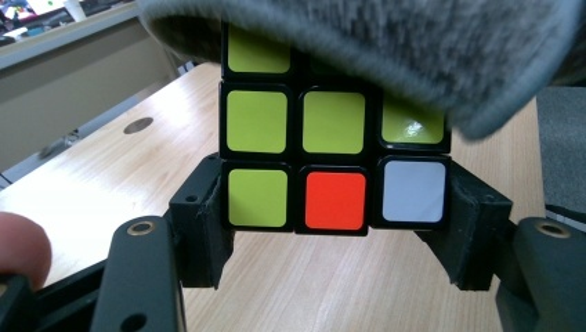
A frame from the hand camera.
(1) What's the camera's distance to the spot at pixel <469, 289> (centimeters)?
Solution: about 7.8 centimeters
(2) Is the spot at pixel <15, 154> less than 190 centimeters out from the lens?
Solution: yes
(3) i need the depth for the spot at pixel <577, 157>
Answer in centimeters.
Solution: about 107.1 centimeters
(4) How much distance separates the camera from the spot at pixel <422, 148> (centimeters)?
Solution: about 8.0 centimeters
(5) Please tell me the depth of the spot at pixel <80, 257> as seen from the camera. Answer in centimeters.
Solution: about 26.9 centimeters
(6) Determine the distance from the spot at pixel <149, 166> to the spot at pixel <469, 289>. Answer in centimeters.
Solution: about 36.5 centimeters
